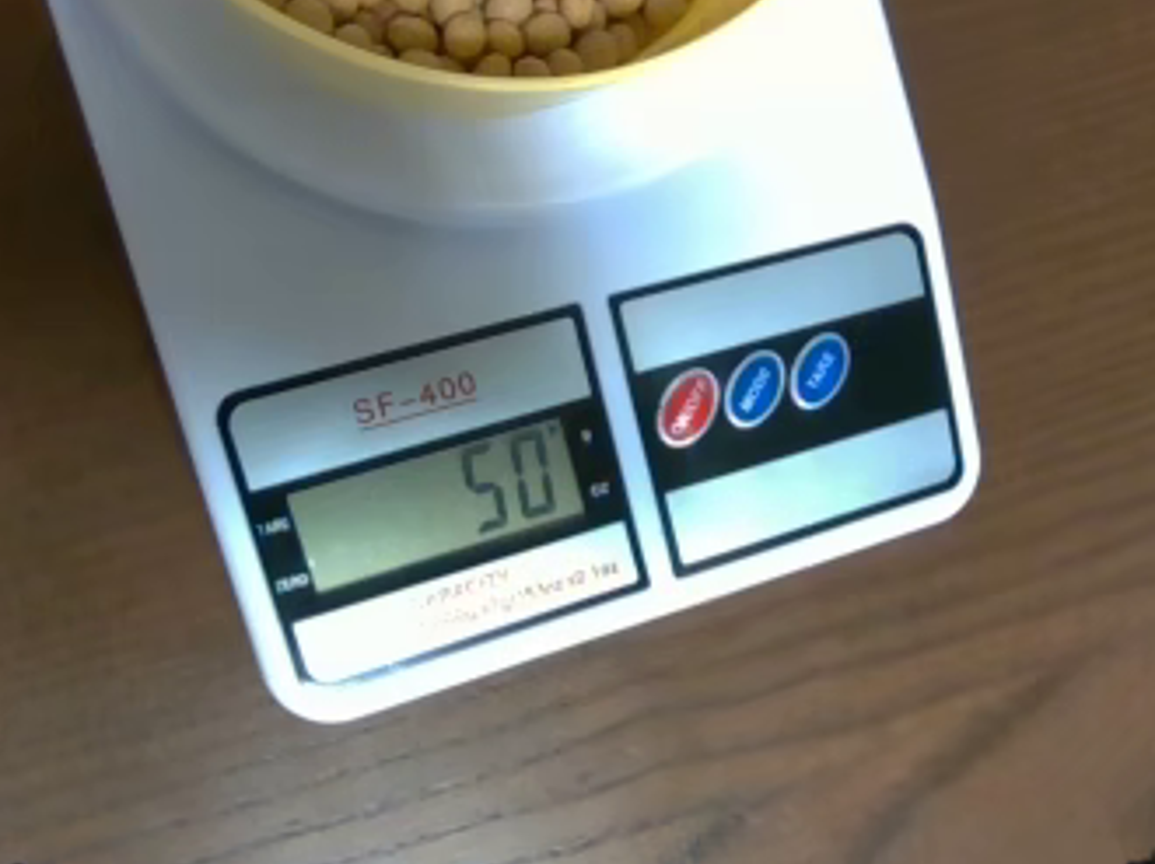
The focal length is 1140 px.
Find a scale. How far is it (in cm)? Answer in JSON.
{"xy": [575, 411], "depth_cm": 21.2}
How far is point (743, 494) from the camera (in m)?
0.224
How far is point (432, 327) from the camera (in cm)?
20.3
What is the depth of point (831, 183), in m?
0.223
